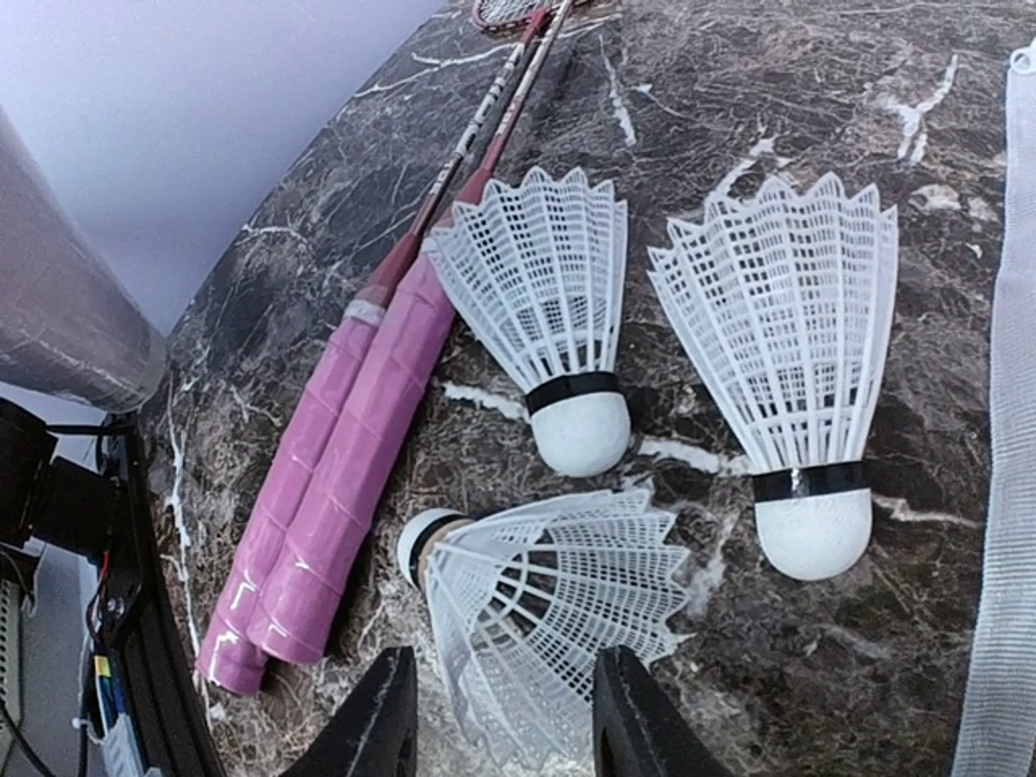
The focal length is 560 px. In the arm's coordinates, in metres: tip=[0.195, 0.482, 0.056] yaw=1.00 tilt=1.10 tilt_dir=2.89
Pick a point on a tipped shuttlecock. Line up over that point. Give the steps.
Tipped shuttlecock: at (549, 599)
Where the gripper would land: (602, 676)
Error right in the image ≈ -0.013 m
Error up in the image ≈ 0.022 m
Image right, in the arm's axes = (cos(yaw), sin(yaw)) = (cos(1.00), sin(1.00)) = (0.540, 0.841)
Image up, in the arm's axes = (-sin(yaw), cos(yaw)) = (-0.841, 0.540)
Move = error right * image right + error up * image up = -0.013 * (0.540, 0.841) + 0.022 * (-0.841, 0.540) = (-0.026, 0.001) m
Goal = tip + move = (0.195, 0.482) + (-0.026, 0.001) = (0.169, 0.483) m
Distance to move = sqrt((-0.026)^2 + 0.001^2) = 0.026 m
Lined up before moving (within 0.02 m)? 0.026 >= 0.02, so no
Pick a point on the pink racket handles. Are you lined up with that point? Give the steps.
Pink racket handles: at (340, 468)
Where the gripper would land: (602, 676)
Error right in the image ≈ -0.080 m
Error up in the image ≈ 0.070 m
Image right, in the arm's axes = (cos(yaw), sin(yaw)) = (cos(1.00), sin(1.00)) = (0.540, 0.841)
Image up, in the arm's axes = (-sin(yaw), cos(yaw)) = (-0.841, 0.540)
Move = error right * image right + error up * image up = -0.080 * (0.540, 0.841) + 0.070 * (-0.841, 0.540) = (-0.102, -0.029) m
Goal = tip + move = (0.195, 0.482) + (-0.102, -0.029) = (0.093, 0.453) m
Distance to move = sqrt((-0.102)^2 + (-0.029)^2) = 0.106 m
Lined up (within 0.02 m)? 0.106 >= 0.02, so no
